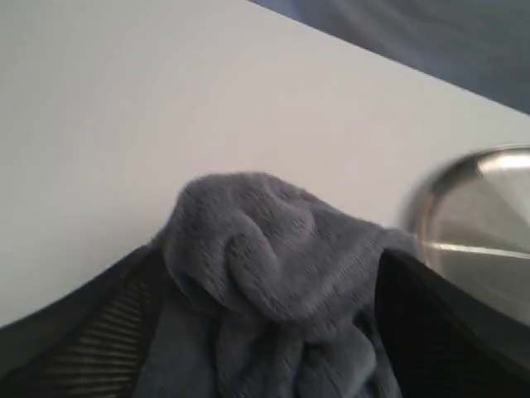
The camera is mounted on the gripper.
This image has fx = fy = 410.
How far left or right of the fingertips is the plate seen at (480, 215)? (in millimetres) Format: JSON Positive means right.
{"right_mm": 202}
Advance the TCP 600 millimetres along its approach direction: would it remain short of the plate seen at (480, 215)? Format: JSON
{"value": false}
